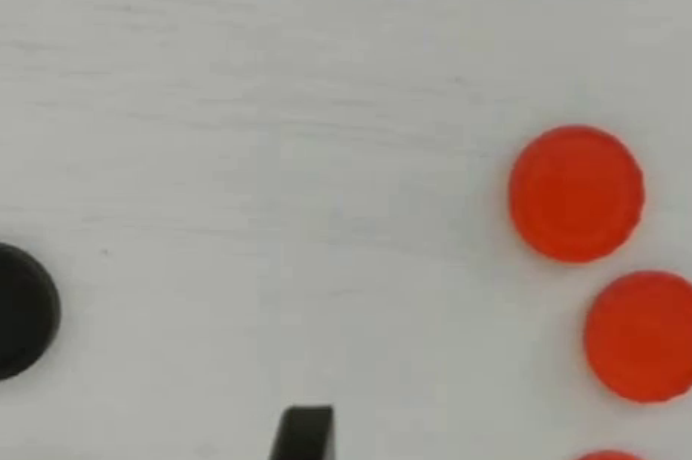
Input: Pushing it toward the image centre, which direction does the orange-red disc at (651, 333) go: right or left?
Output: Left
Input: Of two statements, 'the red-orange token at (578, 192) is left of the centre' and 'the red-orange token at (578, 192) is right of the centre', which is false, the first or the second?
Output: The first
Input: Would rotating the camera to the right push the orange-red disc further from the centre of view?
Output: No
